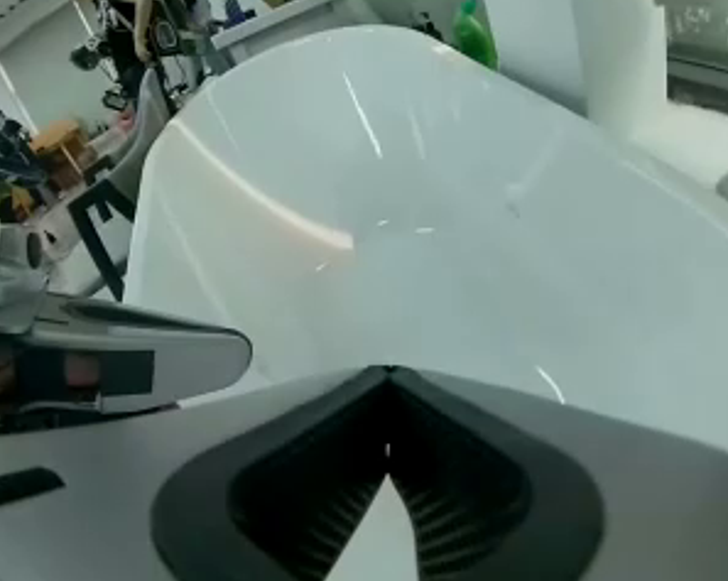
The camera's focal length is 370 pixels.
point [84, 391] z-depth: 12.8cm
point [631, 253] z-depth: 34.7cm
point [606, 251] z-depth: 38.9cm
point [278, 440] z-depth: 7.8cm
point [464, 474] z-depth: 8.3cm
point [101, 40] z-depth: 140.6cm
